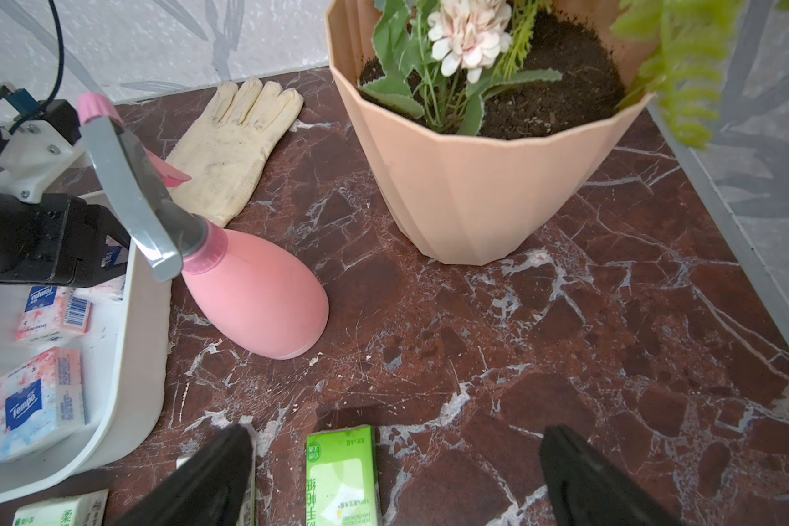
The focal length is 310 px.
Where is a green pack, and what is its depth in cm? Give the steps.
Location: (343, 508)
Edges: (306, 479), (375, 479)
Size in the image = 375 - 306 = 69 px
True size ≈ 5.2 cm
Distance = focal length * true size / size in the image = 310 * 5.2 / 69 = 23.4 cm
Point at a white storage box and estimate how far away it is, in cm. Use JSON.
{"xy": [124, 343], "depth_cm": 25.0}
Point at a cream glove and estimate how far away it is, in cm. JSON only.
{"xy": [221, 152], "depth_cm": 40.2}
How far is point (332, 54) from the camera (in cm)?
17.4
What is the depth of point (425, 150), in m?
0.15
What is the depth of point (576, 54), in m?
0.23
